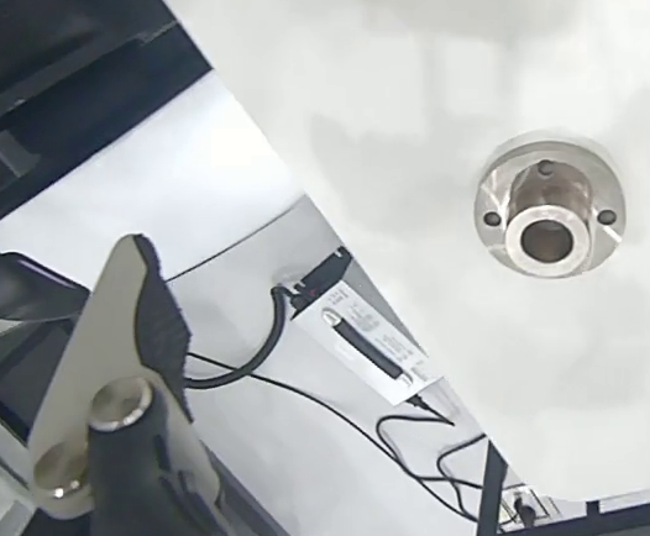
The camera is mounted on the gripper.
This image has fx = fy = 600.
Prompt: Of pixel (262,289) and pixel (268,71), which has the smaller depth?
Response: Out of pixel (262,289) and pixel (268,71), closest to the camera is pixel (268,71).

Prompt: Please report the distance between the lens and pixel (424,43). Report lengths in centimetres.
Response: Pixel (424,43) is at a depth of 19.4 centimeters.

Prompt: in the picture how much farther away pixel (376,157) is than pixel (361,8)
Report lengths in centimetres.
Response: Along the optical axis, pixel (376,157) is offset behind pixel (361,8) by 3.2 centimeters.

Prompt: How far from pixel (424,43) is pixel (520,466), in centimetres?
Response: distance from pixel (520,466) to pixel (424,43) is roughly 22.1 centimeters

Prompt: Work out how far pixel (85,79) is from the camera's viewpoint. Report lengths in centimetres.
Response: From the lens, pixel (85,79) is about 63.8 centimeters away.

